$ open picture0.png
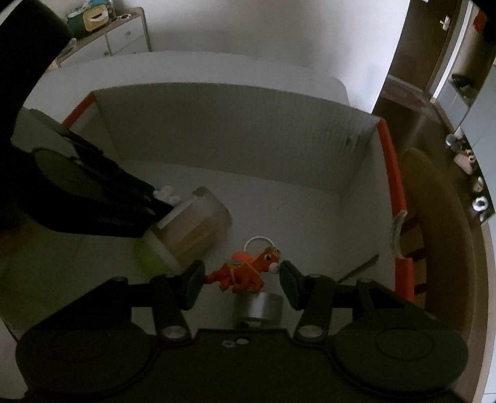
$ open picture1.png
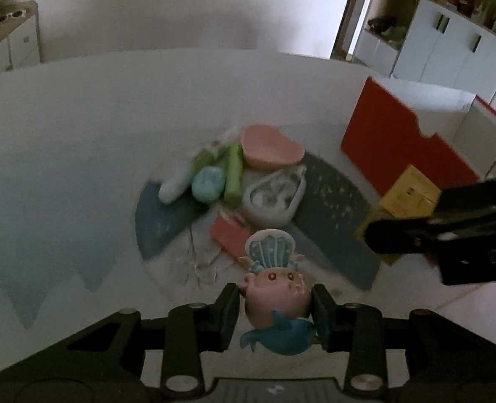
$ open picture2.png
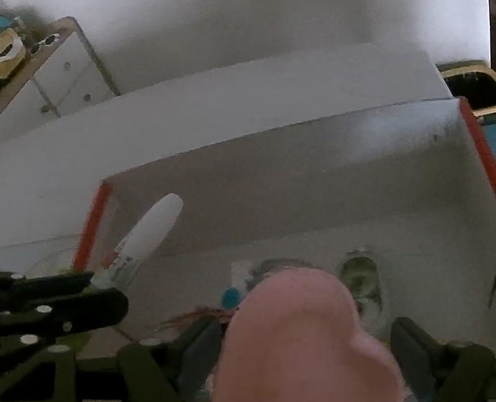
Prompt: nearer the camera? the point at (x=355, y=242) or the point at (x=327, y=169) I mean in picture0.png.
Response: The point at (x=355, y=242).

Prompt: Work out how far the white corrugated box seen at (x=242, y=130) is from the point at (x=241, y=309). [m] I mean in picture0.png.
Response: 0.141 metres.

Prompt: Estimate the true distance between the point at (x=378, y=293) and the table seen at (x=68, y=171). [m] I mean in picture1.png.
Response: 0.326 metres.

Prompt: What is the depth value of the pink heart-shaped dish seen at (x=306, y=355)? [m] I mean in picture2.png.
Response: 0.112 metres.

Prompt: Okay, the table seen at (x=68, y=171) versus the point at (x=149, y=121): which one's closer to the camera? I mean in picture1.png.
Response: The table seen at (x=68, y=171).

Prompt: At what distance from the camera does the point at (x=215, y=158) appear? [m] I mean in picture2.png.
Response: 0.287 metres.

